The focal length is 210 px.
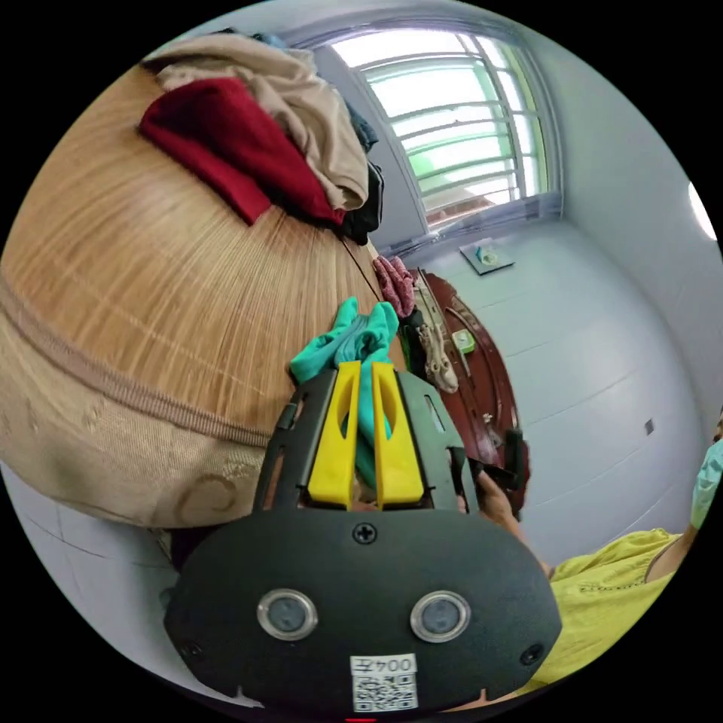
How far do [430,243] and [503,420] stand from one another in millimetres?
2142

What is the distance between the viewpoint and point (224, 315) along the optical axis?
164 mm

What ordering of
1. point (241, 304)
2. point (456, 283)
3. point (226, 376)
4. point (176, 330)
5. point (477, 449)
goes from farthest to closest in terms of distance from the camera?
point (456, 283)
point (477, 449)
point (241, 304)
point (226, 376)
point (176, 330)

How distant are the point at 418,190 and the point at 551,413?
7.761 ft

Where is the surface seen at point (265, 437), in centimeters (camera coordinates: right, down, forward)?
(-8.5, 6.1, 16.7)

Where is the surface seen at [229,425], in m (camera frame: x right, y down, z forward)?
(-0.101, 0.043, 0.138)

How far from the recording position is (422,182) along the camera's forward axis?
1.819 metres

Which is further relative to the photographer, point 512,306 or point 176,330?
point 512,306

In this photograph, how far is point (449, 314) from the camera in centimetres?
186.8

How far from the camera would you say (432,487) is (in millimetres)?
62

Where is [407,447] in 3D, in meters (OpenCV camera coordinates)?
(0.016, 0.030, 0.075)

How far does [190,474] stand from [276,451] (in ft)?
0.318

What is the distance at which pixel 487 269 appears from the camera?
76.24 inches

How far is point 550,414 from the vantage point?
1.184 meters

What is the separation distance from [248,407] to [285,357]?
0.280 ft

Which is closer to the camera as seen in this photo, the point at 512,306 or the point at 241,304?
the point at 241,304

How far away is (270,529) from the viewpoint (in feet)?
0.145

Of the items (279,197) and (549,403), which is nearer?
(279,197)

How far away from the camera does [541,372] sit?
4.362ft

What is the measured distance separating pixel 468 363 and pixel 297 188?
64.66 inches

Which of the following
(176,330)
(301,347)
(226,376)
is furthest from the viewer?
(301,347)

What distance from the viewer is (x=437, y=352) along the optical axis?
1.080 m

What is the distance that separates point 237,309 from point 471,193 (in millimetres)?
3094
